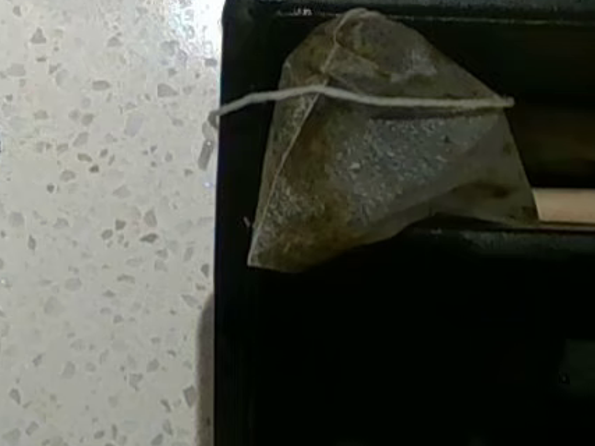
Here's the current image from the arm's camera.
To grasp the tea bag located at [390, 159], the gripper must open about 0.036 metres.
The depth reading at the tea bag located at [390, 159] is 0.130 metres.
